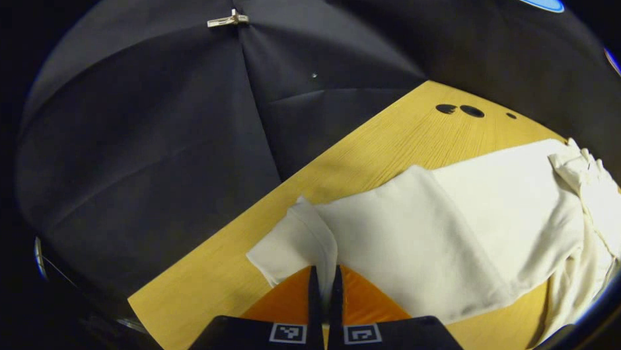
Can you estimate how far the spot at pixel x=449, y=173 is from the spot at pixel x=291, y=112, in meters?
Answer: 0.42 meters.
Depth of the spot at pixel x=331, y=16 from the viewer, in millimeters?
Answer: 362 millimeters.
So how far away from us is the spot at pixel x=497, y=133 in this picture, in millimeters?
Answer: 261 millimeters.
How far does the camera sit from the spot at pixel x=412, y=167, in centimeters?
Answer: 21 centimeters.
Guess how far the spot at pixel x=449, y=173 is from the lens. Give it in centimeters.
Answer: 20 centimeters.
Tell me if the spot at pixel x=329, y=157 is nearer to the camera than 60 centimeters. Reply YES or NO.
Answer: YES.
